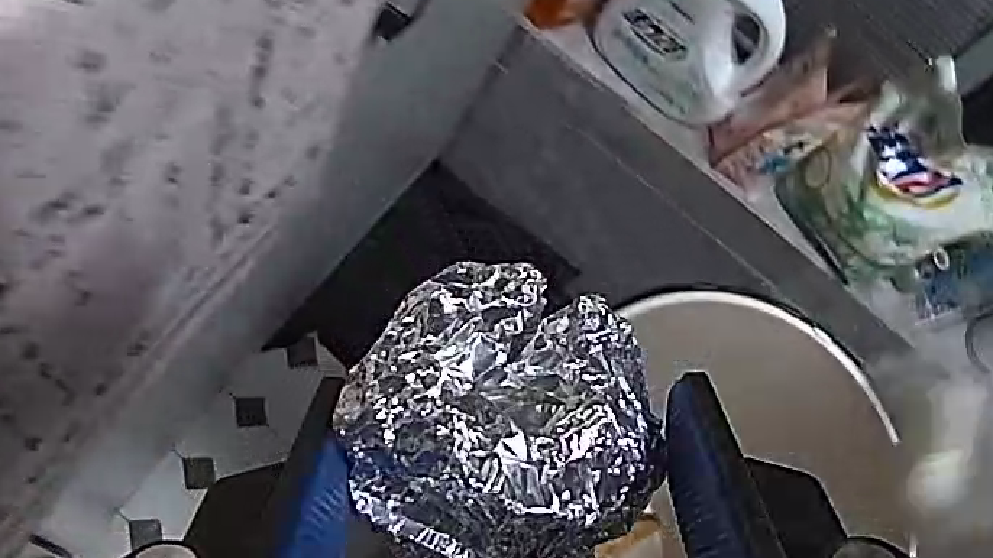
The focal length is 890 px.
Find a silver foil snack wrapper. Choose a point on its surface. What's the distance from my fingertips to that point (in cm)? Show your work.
Where the fingertips would meet: at (506, 408), depth ≈ 13.1 cm
Silver foil snack wrapper: at (497, 427), depth ≈ 11.6 cm
Forward = object depth - fingertip depth = 11.6 - 13.1 = -1.5 cm
Right of the fingertips ≈ -0.1 cm
Down from the fingertips ≈ -0.1 cm
Distance = √(forward² + right² + down²) = √((-1.5)² + (-0.1)² + (-0.1)²) = 1.5 cm
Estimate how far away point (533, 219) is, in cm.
114.3
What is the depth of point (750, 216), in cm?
93.3
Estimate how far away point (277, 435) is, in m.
0.990
